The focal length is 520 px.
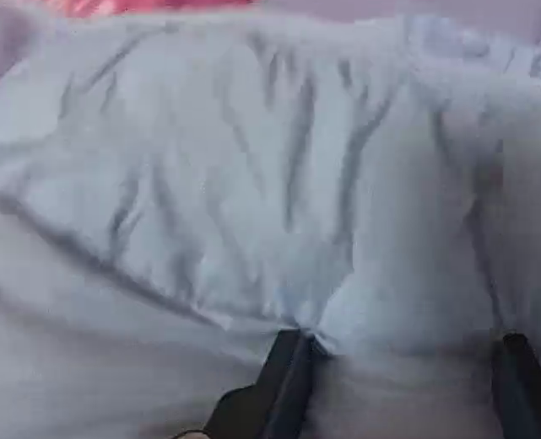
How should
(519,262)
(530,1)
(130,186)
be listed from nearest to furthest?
(519,262) < (130,186) < (530,1)

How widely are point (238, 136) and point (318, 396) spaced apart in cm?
5.7

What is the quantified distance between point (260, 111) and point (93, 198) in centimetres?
4.3

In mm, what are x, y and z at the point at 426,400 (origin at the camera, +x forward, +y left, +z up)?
(97, -30, -37)

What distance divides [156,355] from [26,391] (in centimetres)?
3.4

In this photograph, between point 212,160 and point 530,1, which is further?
point 530,1

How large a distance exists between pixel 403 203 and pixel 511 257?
25 mm

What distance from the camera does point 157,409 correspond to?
0.319 feet

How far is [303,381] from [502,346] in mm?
41

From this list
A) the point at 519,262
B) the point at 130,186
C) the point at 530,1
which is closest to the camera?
the point at 519,262

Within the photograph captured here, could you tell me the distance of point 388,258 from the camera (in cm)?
10.1

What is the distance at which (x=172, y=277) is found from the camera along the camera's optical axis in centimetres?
11.0

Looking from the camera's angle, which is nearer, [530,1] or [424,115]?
[424,115]

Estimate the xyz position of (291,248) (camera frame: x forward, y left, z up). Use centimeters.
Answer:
(10.6, -0.4, -0.6)

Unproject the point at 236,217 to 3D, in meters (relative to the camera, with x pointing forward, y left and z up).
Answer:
(0.109, 0.007, 0.000)

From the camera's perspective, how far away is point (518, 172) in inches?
3.82

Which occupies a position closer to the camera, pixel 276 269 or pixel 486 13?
pixel 276 269

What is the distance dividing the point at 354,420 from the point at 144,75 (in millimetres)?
93

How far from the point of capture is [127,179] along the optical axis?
115mm

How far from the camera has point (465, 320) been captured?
0.317ft

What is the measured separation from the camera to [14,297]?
0.114 metres

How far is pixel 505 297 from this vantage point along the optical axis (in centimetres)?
9.5

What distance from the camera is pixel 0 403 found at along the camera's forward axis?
0.348ft
